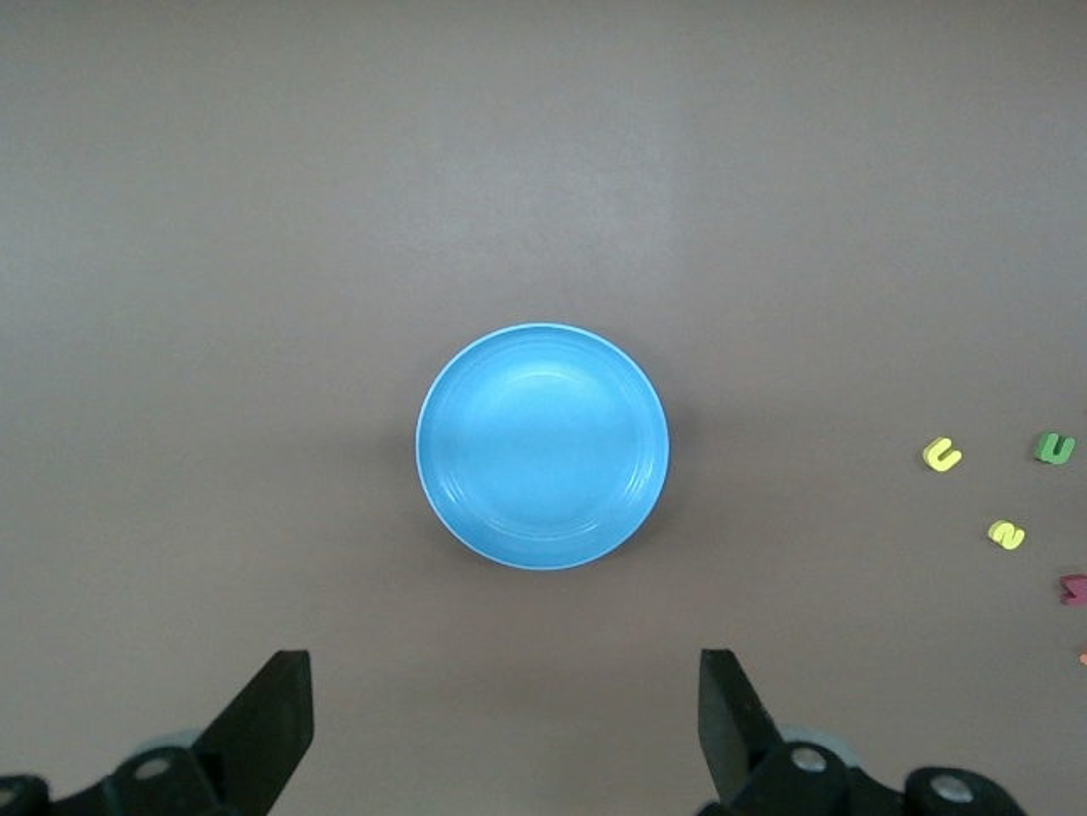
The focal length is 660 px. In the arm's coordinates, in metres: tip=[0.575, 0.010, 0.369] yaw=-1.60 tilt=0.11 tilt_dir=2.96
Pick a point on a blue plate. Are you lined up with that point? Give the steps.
Blue plate: at (540, 434)
Going straight down, the gripper lands at: (543, 402)
Error right in the picture ≈ -0.003 m
Error up in the picture ≈ -0.025 m
Picture right, in the arm's axes = (cos(yaw), sin(yaw)) = (cos(-1.60), sin(-1.60)) = (-0.029, -1.000)
Picture up, in the arm's axes = (-sin(yaw), cos(yaw)) = (1.000, -0.029)
Move = error right × picture right + error up × picture up = -0.003 × (-0.029, -1.000) + (-0.025) × (1.000, -0.029) = (-0.025, 0.004) m
Goal = tip + move = (0.575, 0.010) + (-0.025, 0.004) = (0.550, 0.014) m
Distance to move = √((-0.025)² + 0.004²) = 0.025 m
Lined up (within 0.02 m)? 0.025 ≥ 0.02, so no
